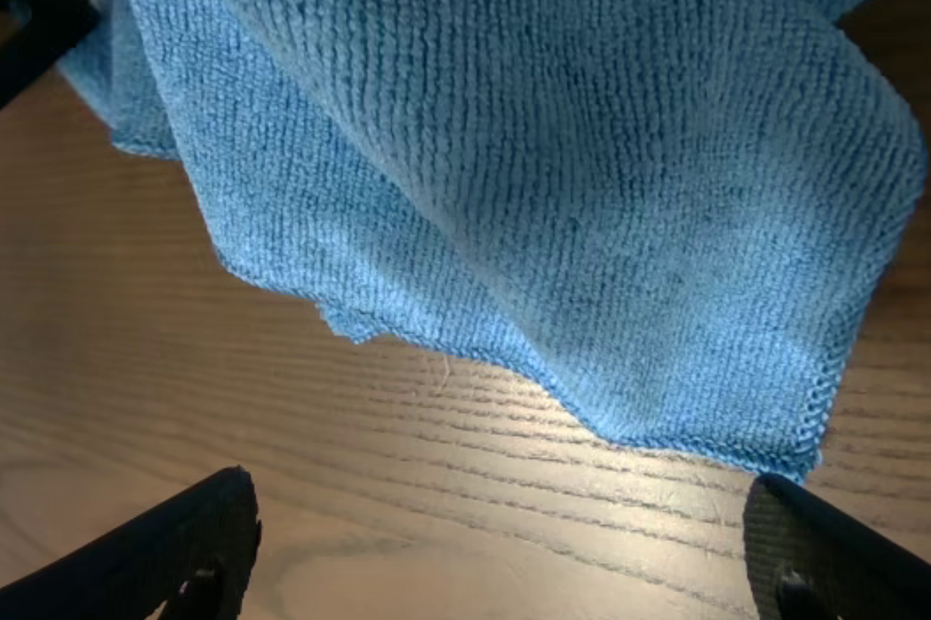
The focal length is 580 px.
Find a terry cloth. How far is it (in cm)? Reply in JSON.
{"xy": [576, 184], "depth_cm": 9.6}
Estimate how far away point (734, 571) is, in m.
0.142
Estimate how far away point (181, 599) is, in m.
0.081
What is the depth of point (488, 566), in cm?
17.6
